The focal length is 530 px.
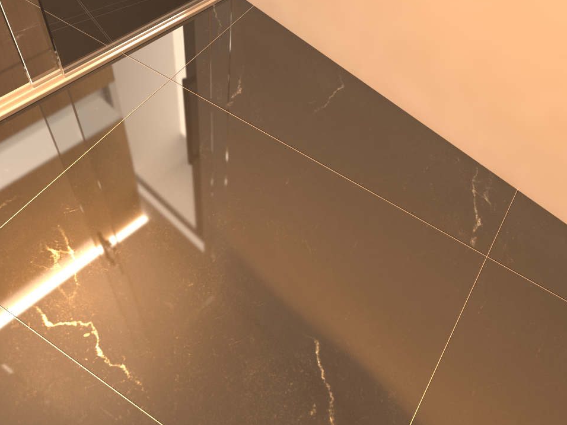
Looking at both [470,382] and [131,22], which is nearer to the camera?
[470,382]

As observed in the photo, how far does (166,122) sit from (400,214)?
90 cm

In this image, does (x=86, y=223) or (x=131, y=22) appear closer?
(x=86, y=223)

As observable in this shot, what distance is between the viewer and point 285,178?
1844 mm

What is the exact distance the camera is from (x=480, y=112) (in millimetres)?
1842

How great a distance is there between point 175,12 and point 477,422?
1865 millimetres

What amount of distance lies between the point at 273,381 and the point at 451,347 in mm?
547

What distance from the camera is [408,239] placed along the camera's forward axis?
1765 mm

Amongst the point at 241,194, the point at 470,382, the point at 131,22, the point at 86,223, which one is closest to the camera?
the point at 470,382

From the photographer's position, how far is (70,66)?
1.94 m

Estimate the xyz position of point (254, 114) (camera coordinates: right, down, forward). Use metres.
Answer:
(-0.11, -0.37, 1.99)

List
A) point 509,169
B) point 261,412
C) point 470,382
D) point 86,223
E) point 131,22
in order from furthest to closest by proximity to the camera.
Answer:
point 131,22 > point 509,169 > point 86,223 > point 470,382 > point 261,412

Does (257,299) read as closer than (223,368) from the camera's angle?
No

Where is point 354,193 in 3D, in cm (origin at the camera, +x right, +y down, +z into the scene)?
(25, -7, 184)

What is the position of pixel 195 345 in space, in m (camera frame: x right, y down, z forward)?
(-0.25, 0.38, 1.50)

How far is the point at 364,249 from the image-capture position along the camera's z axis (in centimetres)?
172

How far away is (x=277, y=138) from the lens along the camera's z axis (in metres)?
1.94

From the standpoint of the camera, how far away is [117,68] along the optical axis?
80.2 inches

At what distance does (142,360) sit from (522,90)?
1423 mm

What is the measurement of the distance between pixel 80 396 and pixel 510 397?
1.20m

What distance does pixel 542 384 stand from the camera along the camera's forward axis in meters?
1.55

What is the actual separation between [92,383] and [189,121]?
966 millimetres

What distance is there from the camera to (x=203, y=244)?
65.7 inches
